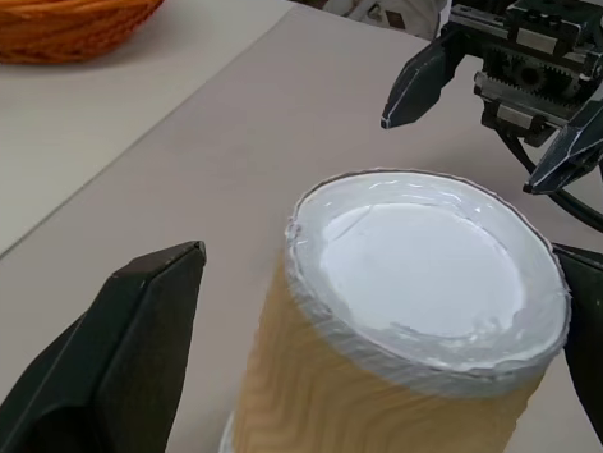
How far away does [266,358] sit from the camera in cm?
10.1

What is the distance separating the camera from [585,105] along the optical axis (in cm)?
20.2

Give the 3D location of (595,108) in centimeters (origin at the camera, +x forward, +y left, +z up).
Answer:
(19.8, -12.0, 4.8)

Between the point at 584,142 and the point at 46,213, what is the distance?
0.957 ft

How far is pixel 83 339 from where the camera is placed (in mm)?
66

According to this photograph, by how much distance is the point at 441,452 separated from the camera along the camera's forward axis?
0.090 metres

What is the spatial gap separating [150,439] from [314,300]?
0.103 ft

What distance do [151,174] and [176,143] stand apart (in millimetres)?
43

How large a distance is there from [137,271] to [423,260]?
50 mm

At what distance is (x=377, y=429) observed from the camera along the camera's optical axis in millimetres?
86

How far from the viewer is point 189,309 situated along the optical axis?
0.317ft

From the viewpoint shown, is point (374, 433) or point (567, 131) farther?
point (567, 131)

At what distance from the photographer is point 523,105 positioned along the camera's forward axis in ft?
0.806

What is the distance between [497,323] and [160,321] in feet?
0.181

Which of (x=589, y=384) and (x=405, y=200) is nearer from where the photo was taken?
(x=589, y=384)

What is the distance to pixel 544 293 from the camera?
8.7 centimetres

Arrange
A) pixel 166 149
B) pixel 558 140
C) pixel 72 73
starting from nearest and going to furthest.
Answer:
pixel 558 140, pixel 166 149, pixel 72 73

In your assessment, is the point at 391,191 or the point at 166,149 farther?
the point at 166,149

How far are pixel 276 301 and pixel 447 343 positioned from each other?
3.3 centimetres

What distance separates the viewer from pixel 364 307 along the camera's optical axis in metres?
0.081

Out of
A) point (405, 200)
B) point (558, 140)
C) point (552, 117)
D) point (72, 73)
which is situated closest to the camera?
point (405, 200)

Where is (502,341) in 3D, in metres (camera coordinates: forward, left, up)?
(0.081, -0.033, -0.019)

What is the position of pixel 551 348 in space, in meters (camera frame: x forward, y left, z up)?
(0.078, -0.040, -0.020)
